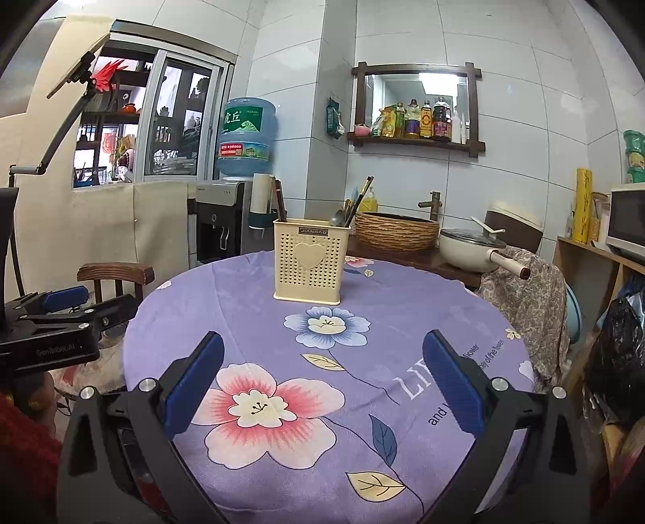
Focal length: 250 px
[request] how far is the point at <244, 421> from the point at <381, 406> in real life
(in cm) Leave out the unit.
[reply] 14.4
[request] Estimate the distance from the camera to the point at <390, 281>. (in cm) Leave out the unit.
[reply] 62.9
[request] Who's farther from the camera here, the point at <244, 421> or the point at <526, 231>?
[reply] point at <526, 231>
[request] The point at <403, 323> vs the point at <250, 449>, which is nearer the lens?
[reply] point at <250, 449>
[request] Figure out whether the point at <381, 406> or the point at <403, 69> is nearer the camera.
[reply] point at <381, 406>
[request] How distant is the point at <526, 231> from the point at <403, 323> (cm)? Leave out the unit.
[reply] 85.2
